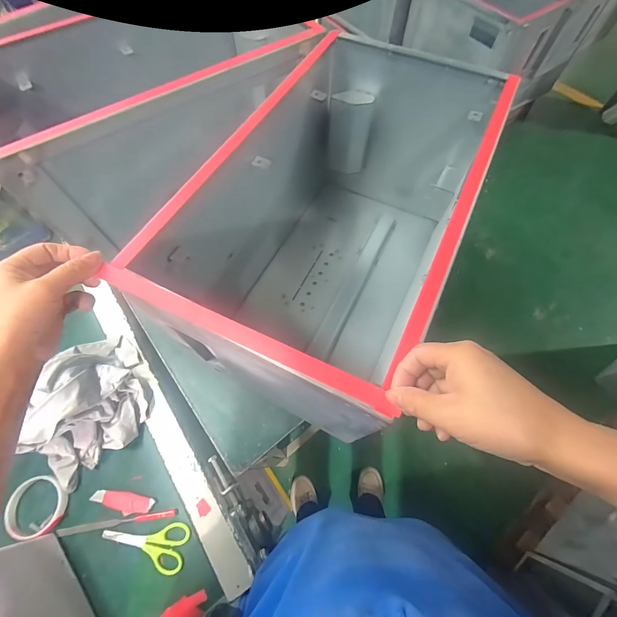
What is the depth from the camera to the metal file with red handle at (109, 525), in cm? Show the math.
Opposite edges: (56, 534), (177, 511)
Physical size parallel to the image plane ≈ 18.8 cm
Size in the image = √((177 - 56)² + (534 - 511)²) = 123 px
Focal length ≈ 310 px
Distance from the camera = focal length · physical size / size in the image = 310 · 18.8 / 123 = 47.4 cm
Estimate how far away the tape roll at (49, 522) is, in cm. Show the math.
Opposite edges: (36, 476), (35, 538)
Physical size parallel to the image plane ≈ 9.6 cm
Size in the image = √((36 - 35)² + (538 - 476)²) = 62 px
Distance from the camera = focal length · physical size / size in the image = 310 · 9.6 / 62 = 48.0 cm
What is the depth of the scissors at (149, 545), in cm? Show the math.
Opposite edges: (103, 538), (190, 528)
Physical size parallel to the image plane ≈ 12.9 cm
Size in the image = √((190 - 103)² + (538 - 528)²) = 88 px
Distance from the camera = focal length · physical size / size in the image = 310 · 12.9 / 88 = 45.4 cm
